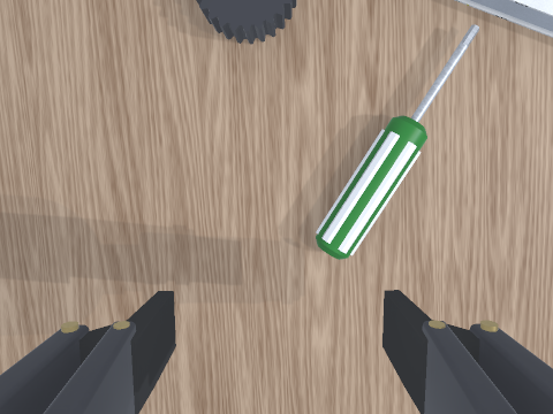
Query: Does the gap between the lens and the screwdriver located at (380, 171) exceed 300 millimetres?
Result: No.
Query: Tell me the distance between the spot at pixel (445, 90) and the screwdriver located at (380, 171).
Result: Around 57 millimetres.
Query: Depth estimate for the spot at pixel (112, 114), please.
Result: Around 204 millimetres.
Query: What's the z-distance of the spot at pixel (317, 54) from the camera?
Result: Around 196 millimetres.
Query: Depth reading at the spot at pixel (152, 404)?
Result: Around 222 millimetres.
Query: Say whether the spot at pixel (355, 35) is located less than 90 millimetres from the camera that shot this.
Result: No.
